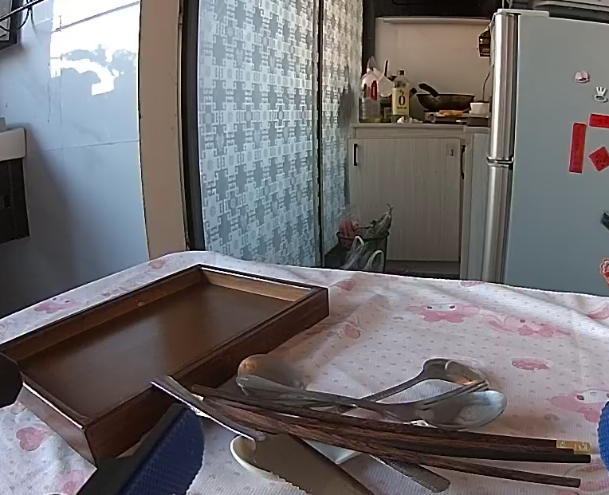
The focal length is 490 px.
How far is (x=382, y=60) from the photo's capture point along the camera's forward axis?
8.353 feet

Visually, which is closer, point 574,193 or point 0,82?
point 574,193

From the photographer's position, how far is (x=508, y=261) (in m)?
0.935

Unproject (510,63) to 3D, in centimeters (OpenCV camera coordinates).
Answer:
(38.4, -36.2, 83.7)

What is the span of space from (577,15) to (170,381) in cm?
93.5

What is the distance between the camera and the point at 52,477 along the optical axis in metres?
0.247

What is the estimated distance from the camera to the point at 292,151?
1733 mm

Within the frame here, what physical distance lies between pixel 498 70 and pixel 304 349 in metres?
0.723

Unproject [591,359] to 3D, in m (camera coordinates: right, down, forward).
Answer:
(0.232, 0.093, 0.344)

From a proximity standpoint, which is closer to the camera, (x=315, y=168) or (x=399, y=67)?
(x=315, y=168)

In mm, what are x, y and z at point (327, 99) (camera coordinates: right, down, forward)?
(83, -629, 2019)

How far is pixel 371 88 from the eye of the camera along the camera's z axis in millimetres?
2296

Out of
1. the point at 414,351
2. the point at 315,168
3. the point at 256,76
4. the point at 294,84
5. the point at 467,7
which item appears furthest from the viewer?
the point at 467,7

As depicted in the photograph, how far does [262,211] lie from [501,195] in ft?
2.672

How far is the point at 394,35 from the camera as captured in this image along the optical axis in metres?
2.528

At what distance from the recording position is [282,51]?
1.552 meters

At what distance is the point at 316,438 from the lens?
26.3 centimetres

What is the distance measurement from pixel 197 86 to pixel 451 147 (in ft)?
4.578

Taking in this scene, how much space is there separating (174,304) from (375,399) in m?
0.264

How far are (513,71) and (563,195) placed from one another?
266 mm

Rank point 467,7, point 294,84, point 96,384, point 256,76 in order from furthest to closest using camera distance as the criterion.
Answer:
point 467,7 → point 294,84 → point 256,76 → point 96,384

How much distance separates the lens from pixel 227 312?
47.2cm

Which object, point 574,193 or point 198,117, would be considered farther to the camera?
point 198,117
